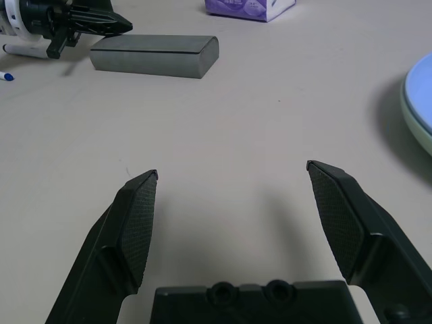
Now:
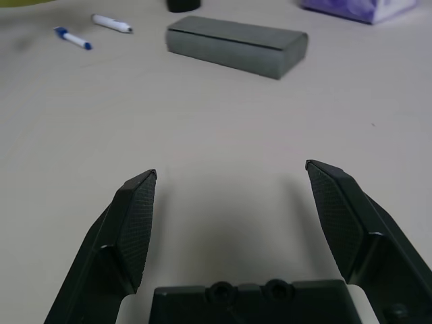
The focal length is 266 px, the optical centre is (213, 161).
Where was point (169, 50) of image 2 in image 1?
[95, 68]
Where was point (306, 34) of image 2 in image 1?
[215, 37]
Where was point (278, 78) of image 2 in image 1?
[199, 78]
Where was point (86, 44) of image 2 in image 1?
[7, 75]
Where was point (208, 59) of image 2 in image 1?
[135, 71]
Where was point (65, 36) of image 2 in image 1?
out of view
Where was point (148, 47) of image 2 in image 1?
[75, 69]
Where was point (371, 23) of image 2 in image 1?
[266, 21]
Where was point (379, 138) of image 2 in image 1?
[284, 109]
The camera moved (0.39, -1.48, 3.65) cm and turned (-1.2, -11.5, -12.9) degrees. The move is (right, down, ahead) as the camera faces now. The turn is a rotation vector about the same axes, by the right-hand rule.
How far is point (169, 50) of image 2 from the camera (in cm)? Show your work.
Match in image 1: (95, 68)
Lens distortion: small
With the camera's turn undone = (95, 68) rotated by (1.2, 11.5, 12.9) degrees = (176, 50)
Disparity in x = 176 − 169 = 7 px, too small to triangulate
Estimated depth ≈ 33.2 cm
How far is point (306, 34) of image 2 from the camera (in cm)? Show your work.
Match in image 1: (215, 37)
Lens distortion: small
With the camera's turn undone = (215, 37) rotated by (1.2, 11.5, 12.9) degrees = (299, 36)
Disparity in x = 299 − 306 = -7 px, too small to triangulate
Estimated depth ≈ 25.8 cm
